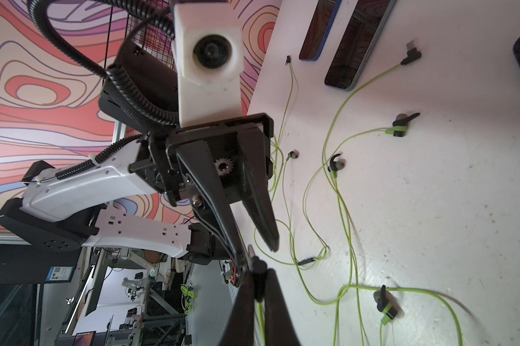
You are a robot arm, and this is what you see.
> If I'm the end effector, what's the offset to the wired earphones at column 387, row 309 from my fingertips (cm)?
Right: 12.9 cm, down: 12.8 cm, forward: 6.3 cm.
